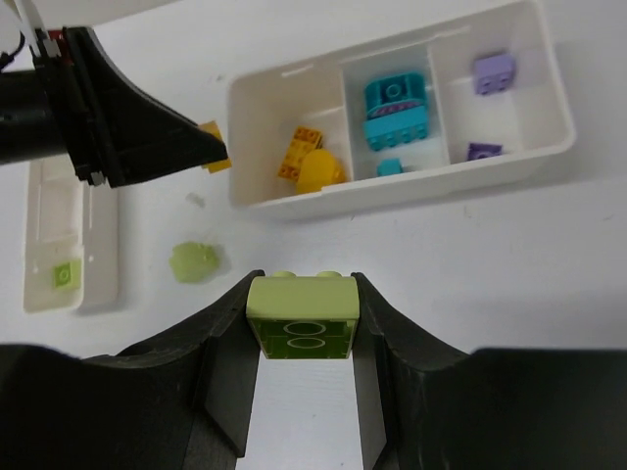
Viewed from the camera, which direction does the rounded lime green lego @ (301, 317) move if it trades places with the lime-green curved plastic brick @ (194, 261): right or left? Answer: left
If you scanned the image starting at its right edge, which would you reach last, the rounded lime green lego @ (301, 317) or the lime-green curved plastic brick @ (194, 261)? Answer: the lime-green curved plastic brick
